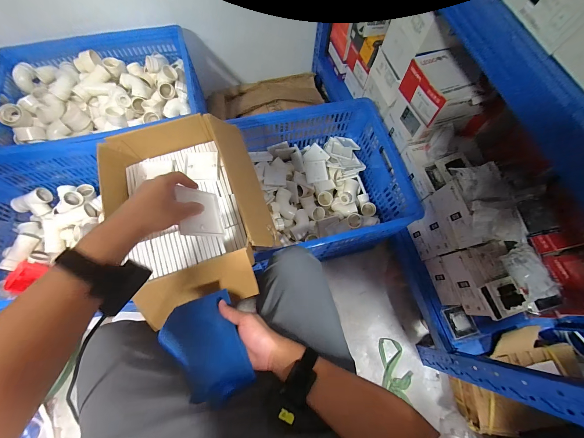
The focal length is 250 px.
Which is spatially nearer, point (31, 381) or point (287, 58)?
point (31, 381)

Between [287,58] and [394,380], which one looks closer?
[394,380]

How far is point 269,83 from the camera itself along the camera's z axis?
3.929 ft

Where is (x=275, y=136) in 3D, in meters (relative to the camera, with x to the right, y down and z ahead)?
(-0.059, -0.306, 0.908)

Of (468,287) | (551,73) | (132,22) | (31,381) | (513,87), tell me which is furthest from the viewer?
(132,22)

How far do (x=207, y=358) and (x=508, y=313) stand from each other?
684 mm

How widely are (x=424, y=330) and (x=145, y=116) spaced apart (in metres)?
1.298

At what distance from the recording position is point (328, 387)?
0.350 metres

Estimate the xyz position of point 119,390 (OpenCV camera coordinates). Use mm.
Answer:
(-284, 280, 406)

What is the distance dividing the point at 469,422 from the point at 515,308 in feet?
1.488

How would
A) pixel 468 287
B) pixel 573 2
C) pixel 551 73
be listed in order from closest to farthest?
pixel 573 2, pixel 551 73, pixel 468 287

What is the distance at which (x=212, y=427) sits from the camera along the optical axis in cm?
35.5

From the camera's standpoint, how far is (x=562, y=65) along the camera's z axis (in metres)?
0.373

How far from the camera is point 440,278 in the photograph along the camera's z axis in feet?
2.639

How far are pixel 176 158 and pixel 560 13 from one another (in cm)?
76.1

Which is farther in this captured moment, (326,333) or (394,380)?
(394,380)

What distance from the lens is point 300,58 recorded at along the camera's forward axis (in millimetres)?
1208

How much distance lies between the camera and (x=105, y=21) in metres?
0.982

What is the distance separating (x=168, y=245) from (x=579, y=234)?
0.927 m

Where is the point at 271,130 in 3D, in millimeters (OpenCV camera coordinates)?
(-75, -320, 886)

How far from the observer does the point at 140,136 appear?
600 mm

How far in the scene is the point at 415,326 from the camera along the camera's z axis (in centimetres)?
98.3

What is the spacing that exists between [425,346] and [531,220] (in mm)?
584
